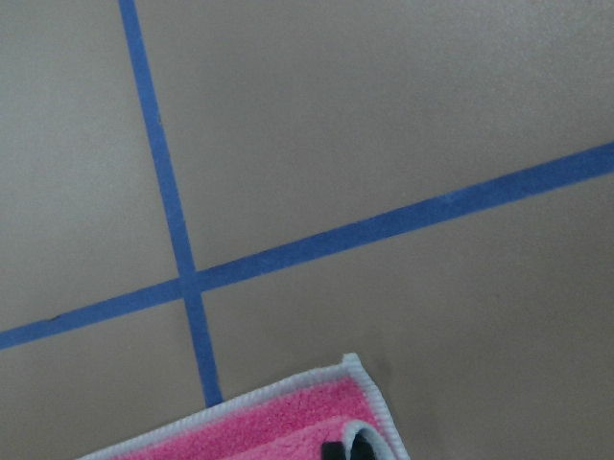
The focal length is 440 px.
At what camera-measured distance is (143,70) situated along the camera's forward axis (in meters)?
0.232

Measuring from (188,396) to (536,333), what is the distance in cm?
15.4

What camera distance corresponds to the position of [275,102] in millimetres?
202

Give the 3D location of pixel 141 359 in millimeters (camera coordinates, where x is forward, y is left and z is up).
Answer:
(222, 83, -66)

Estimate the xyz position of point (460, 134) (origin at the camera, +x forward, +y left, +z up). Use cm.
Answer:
(17.1, -5.9, 3.6)

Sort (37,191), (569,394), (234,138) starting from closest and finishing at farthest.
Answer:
(569,394) → (234,138) → (37,191)

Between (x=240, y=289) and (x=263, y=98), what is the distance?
0.089 metres

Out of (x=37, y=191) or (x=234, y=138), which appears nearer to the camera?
(x=234, y=138)

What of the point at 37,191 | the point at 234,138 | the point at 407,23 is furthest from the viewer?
the point at 37,191

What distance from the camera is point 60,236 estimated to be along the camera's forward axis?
0.248m

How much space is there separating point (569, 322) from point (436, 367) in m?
0.049

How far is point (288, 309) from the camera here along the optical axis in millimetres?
194

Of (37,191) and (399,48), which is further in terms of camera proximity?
(37,191)

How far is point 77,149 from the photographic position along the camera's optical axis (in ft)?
0.811

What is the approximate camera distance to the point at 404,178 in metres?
0.178

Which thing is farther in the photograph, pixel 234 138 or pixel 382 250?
pixel 234 138

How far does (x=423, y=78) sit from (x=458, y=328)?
9.9 centimetres

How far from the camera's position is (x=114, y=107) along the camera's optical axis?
23.8 cm

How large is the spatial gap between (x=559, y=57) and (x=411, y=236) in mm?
84

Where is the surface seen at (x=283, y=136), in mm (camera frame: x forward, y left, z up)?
(199, 11, 41)

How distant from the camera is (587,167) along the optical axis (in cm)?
15.4

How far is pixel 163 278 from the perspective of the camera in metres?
0.220

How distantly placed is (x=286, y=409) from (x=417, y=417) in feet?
0.182
